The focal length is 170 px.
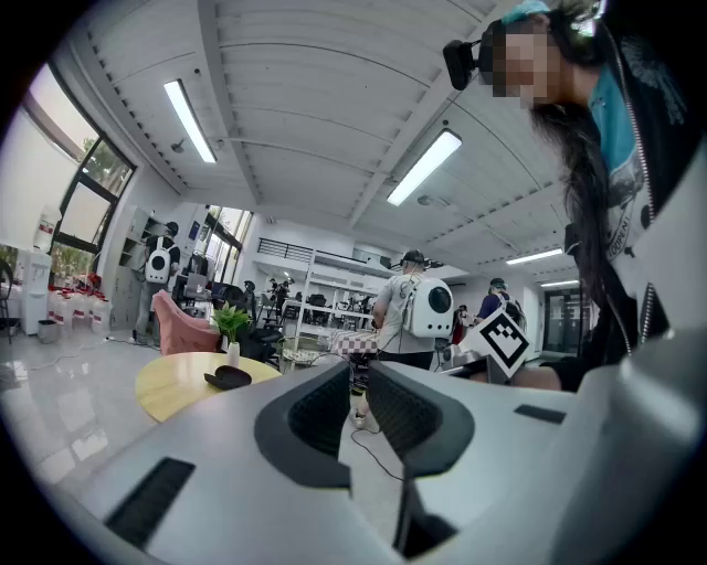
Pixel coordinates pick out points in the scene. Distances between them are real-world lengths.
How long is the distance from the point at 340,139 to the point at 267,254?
543.6cm

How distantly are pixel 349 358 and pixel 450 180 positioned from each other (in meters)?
2.99

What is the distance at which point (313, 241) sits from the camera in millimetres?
5972

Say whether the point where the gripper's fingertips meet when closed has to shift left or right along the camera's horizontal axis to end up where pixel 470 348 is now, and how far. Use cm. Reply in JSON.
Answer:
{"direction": "right", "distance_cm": 12.8}

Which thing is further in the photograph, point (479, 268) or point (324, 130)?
point (479, 268)

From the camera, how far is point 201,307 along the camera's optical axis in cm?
323.6

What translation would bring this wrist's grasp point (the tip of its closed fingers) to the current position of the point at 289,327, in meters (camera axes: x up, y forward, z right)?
(-0.746, 2.674, -1.180)

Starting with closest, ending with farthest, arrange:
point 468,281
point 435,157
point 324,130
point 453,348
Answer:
point 453,348 → point 435,157 → point 324,130 → point 468,281

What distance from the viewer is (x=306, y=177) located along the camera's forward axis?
226.4cm

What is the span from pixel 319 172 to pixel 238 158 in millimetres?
1173

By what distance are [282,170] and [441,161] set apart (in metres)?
2.19

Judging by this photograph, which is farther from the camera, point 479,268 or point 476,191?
point 479,268

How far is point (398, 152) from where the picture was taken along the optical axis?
1481 mm

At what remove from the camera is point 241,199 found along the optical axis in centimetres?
273.2

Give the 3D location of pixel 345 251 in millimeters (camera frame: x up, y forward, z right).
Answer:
(1155, 6101, -410)

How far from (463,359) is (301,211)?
3.59m

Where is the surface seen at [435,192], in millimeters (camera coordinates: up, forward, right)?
(1332, 2166, 1177)

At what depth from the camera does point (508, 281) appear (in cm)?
396.0

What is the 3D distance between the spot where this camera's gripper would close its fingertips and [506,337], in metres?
0.16

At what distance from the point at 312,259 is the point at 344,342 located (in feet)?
4.61

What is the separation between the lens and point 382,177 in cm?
187.5

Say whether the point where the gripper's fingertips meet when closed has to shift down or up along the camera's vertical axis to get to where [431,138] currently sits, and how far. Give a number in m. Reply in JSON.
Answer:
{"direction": "up", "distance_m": 1.522}

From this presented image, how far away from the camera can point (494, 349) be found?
138 mm

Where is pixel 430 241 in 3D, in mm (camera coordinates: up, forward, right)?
(983, 3740, 1766)

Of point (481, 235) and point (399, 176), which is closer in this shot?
point (399, 176)

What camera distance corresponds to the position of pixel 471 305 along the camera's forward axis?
4.91m

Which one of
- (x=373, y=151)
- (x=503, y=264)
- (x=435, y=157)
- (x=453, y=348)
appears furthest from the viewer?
(x=503, y=264)
